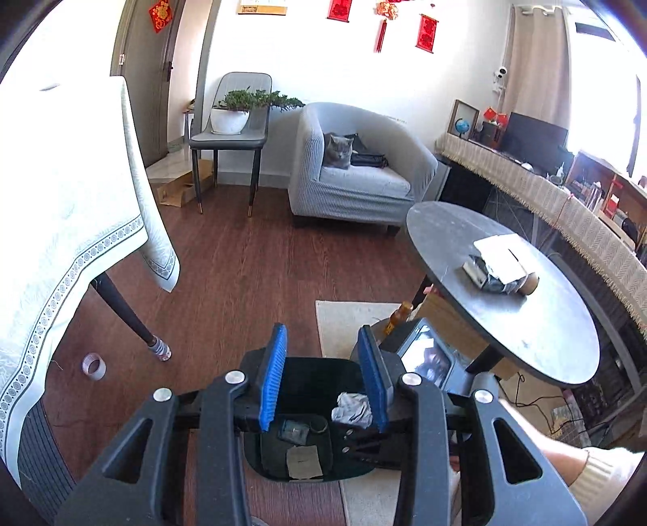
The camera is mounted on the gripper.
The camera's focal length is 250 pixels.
Could you check which is nearer to the camera, the grey striped fabric armchair at <356, 178> or the point at <486, 275>? The point at <486, 275>.
Depth of the point at <167, 398> from the viewer? In cm, please. ~7cm.
What is the distance between the grey striped fabric armchair at <356, 178> and the point at <486, 275>, measured point to point? In cm, please. ~96cm.
For my depth test, please say which of the grey cat at <338, 150> and the round dark stone-topped table at <525, 316> is the farther object. The grey cat.
